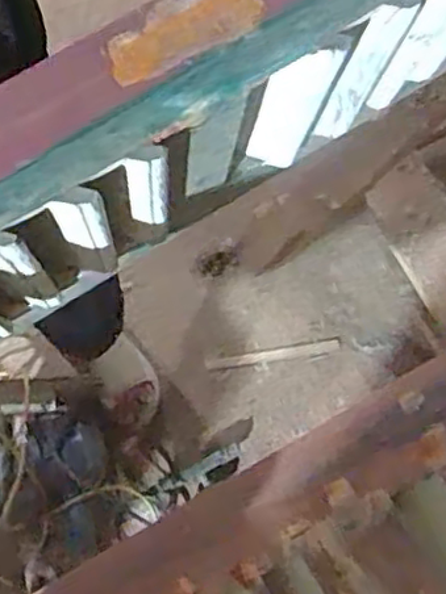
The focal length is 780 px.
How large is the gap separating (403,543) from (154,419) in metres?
0.759

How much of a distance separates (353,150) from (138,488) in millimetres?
585

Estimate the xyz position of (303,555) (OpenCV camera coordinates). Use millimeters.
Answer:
(52, 169, 504)

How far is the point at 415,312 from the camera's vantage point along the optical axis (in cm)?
126.2

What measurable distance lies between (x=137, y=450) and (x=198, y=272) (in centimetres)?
31.1

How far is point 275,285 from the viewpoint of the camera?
128.6 centimetres

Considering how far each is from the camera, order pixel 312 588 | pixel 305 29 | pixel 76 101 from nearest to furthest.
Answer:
pixel 76 101 → pixel 305 29 → pixel 312 588

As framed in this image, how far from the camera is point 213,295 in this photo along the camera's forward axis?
1.296 metres

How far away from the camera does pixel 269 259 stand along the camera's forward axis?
125.9 cm

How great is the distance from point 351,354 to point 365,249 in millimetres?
179

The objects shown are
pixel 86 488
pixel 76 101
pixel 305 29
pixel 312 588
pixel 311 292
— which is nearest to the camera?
pixel 76 101

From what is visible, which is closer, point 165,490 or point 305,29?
point 305,29

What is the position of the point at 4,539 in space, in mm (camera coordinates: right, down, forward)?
(-332, 369, 1172)

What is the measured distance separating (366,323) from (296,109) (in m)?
0.812

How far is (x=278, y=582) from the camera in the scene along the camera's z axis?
1.638 feet

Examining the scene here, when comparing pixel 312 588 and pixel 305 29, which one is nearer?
pixel 305 29

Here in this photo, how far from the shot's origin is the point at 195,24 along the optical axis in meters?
0.337

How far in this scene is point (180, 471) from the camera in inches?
47.14

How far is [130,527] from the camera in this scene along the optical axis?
1.128 m

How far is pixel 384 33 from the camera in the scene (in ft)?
1.399

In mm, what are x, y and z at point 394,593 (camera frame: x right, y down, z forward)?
(109, 190, 494)

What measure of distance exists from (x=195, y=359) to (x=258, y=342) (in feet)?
0.350
